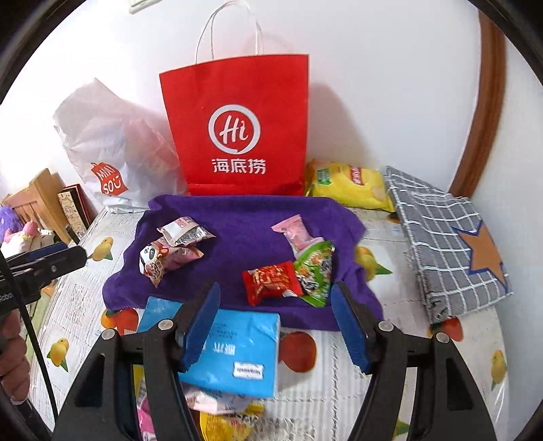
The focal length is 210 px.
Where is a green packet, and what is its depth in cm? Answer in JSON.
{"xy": [314, 265], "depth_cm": 24.3}
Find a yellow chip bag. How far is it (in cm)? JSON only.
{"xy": [359, 187], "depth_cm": 38.2}
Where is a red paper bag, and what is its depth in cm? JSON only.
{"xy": [238, 114], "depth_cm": 27.2}
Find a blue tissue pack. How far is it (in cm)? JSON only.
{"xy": [238, 357], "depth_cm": 16.3}
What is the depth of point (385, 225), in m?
0.36
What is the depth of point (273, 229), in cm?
32.8
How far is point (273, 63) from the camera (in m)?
0.21
